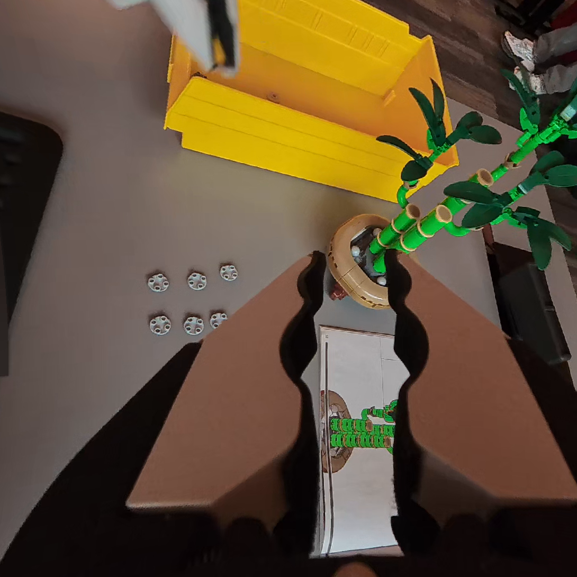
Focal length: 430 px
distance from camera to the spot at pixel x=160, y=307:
15.1in.
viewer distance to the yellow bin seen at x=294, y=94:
21.5in.
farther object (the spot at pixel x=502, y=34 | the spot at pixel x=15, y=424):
The spot at pixel x=502, y=34.
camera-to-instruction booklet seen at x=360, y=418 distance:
15.6in.
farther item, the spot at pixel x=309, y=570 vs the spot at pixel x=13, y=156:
The spot at pixel x=13, y=156.
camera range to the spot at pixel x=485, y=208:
10.1in.
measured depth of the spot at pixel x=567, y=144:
81.2in.
